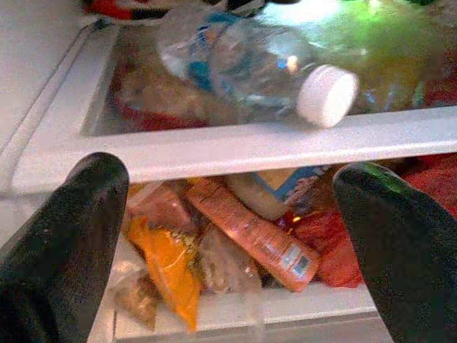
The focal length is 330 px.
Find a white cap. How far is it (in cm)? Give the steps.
Location: (329, 90)
Endpoints: (313, 122), (340, 68)
Size in pixels = sqrt((340 - 313)^2 + (122 - 68)^2) = 60 px
True size: about 3.0 cm
Distance from the camera = focal length * true size / size in pixels = 330 * 3.0 / 60 = 16.5 cm
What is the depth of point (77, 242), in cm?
6.6
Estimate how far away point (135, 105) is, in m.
0.268
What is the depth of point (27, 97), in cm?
17.7
